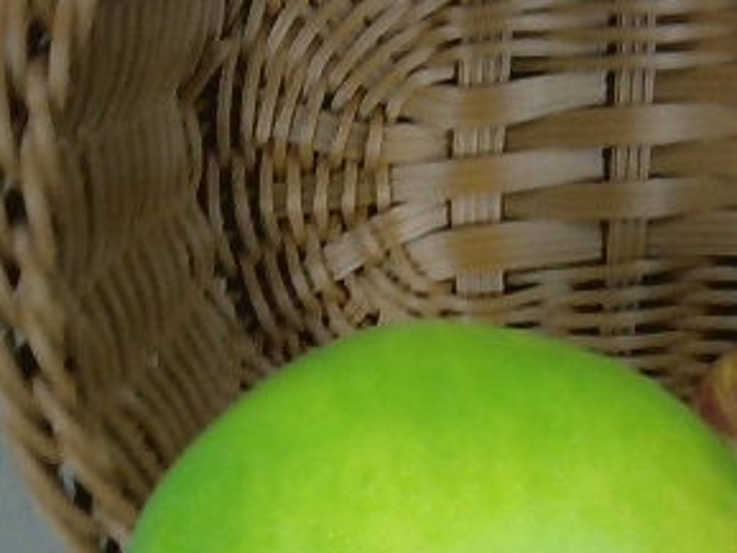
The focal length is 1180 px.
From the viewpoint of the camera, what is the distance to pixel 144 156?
22.7 cm

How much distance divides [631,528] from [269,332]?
14.3 centimetres

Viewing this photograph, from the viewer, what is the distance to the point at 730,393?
240mm

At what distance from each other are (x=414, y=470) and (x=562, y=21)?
5.81 inches

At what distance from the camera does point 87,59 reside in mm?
194

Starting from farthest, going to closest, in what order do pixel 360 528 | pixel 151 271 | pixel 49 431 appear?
pixel 151 271
pixel 49 431
pixel 360 528

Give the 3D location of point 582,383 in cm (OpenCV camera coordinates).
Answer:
(2.4, 1.2, 13.4)

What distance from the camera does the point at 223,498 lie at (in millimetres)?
128

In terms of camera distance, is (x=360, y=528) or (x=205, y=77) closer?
(x=360, y=528)

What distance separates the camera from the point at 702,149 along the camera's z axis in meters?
0.257

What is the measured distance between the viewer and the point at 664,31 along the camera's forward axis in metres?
0.248

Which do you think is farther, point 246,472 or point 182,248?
point 182,248

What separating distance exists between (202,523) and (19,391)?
3.30 inches

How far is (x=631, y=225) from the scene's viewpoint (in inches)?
10.15

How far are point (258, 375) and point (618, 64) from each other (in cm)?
10.0

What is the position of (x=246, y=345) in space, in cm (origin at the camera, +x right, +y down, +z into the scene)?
(-2.6, 1.5, 25.2)

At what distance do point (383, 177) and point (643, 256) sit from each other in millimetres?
61

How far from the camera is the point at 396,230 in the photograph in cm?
25.3

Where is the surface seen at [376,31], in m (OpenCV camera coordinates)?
(0.002, -0.050, 0.242)

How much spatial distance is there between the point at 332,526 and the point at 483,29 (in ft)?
0.488

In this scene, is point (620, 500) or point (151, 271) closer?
point (620, 500)

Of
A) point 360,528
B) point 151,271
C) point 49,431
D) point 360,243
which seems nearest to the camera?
point 360,528

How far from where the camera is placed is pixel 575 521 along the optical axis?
0.119m
